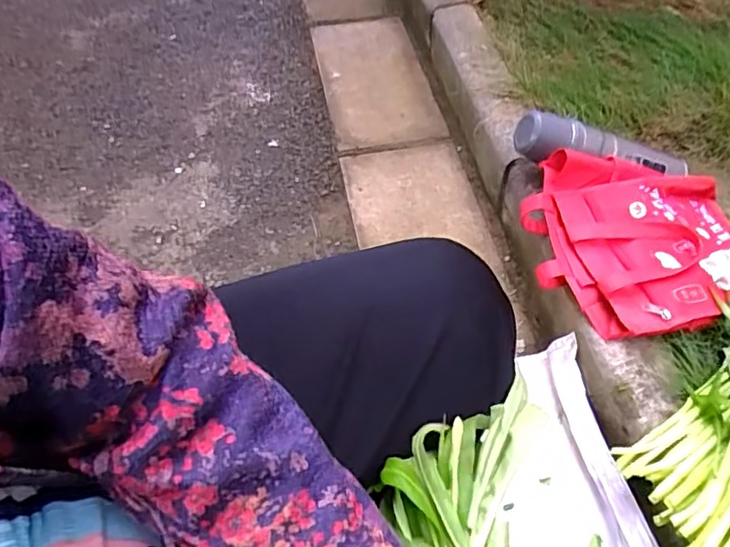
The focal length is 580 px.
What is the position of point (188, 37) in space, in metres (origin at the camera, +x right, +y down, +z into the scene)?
(-0.456, -0.613, 1.503)

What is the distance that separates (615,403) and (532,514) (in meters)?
0.177

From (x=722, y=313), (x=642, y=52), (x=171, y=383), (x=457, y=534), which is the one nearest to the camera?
(x=171, y=383)

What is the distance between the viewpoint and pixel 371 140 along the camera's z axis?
1.176 metres

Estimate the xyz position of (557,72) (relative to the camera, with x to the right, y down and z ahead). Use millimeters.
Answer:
(379, -396, 1124)

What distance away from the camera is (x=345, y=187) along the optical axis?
107.4 cm

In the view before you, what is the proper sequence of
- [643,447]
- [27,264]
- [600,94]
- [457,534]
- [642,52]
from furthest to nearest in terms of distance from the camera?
[642,52] > [600,94] > [643,447] > [457,534] > [27,264]

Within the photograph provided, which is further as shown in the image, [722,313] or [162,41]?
[162,41]

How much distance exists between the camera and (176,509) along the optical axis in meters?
0.247

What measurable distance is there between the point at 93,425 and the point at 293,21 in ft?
4.840

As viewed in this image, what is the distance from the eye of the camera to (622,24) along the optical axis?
121.1 cm

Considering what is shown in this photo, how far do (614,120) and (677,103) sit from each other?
4.69 inches

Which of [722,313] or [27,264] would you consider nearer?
[27,264]

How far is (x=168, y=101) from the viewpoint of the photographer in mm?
1341

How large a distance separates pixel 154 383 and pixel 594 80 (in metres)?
1.027

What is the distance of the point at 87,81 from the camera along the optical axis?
4.483 ft

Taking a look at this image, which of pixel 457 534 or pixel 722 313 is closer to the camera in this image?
pixel 457 534

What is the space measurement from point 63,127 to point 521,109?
1005mm

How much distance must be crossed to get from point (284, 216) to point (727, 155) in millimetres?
786

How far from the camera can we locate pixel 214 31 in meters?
1.444

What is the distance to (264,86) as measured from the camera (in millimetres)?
1338

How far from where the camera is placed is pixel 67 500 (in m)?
0.260

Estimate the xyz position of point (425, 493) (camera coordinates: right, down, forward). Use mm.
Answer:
(39, 140, 366)
